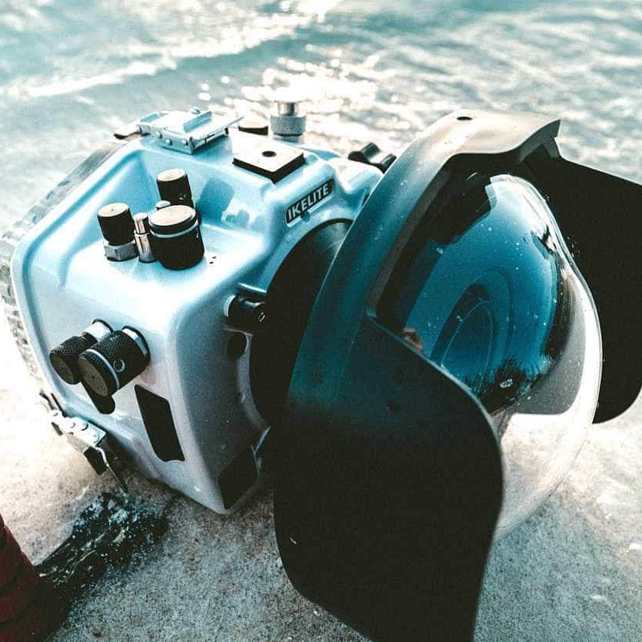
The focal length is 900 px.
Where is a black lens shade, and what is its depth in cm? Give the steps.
Location: (448, 370)
Opposite edges: (341, 616), (556, 120)
Span in the image = sqrt((556 - 341)**2 + (616 - 120)**2) = 541 px
Actual span ~ 19.8 cm
Depth = focal length * actual span / span in the image = 900 * 19.8 / 541 = 32.9 cm
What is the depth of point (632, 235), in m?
0.43
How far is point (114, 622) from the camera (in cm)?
45.3
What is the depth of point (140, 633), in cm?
44.8
